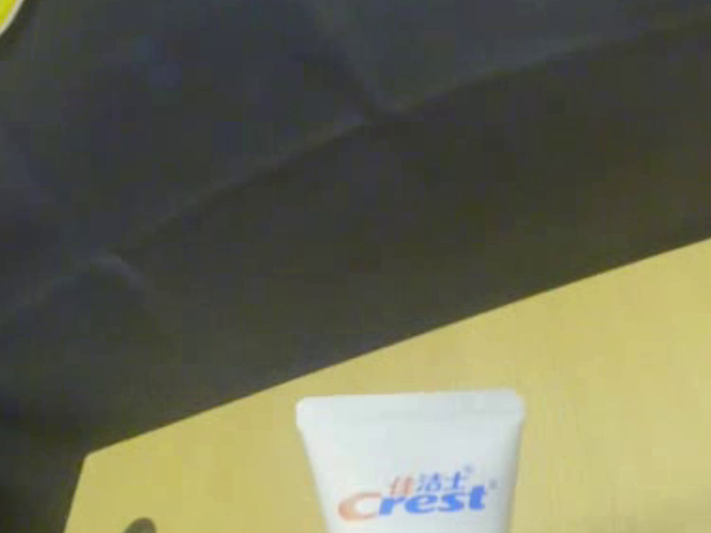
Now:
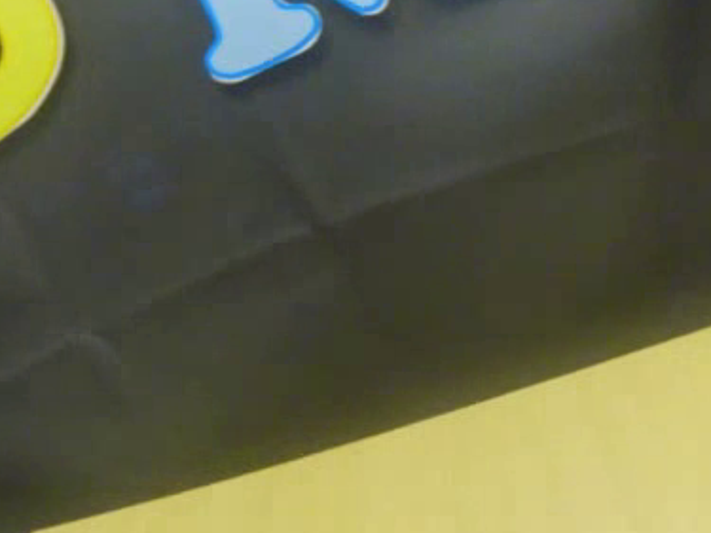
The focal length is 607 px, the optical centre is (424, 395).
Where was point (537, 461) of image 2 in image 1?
[655, 372]
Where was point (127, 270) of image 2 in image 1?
[156, 173]
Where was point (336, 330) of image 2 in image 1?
[408, 220]
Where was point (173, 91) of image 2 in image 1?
out of view
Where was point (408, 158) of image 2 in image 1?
[486, 26]
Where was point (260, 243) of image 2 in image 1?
[313, 129]
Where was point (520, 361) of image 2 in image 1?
[612, 246]
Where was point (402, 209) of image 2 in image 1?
[482, 83]
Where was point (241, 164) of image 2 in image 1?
[282, 41]
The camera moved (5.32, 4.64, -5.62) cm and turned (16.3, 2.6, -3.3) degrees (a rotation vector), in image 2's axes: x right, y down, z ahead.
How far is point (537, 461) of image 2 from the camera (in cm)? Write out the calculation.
Match in image 1: (655, 372)
Lens distortion: too large to triangulate
Depth ≈ 44.5 cm
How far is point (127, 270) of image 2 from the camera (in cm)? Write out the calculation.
Match in image 1: (156, 173)
Lens distortion: too large to triangulate
Depth ≈ 52.8 cm
